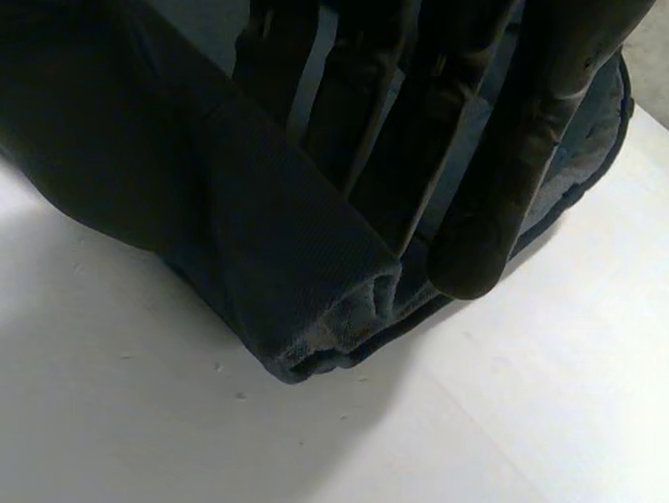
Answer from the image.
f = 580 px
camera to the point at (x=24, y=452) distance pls 3.7 in.
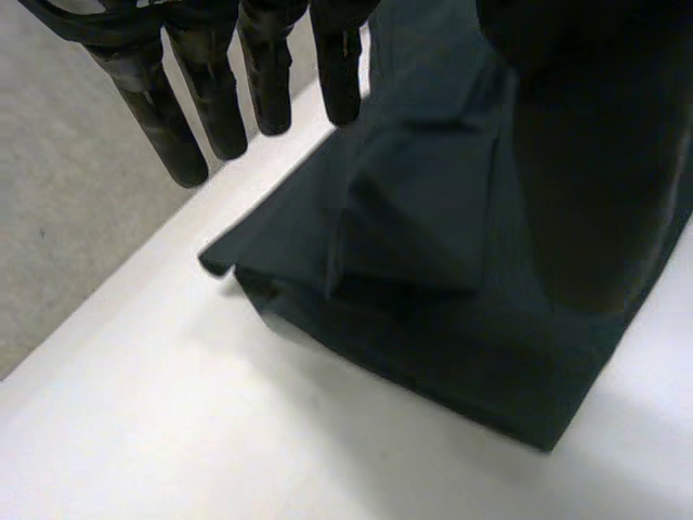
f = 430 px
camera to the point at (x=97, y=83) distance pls 22.3 in.
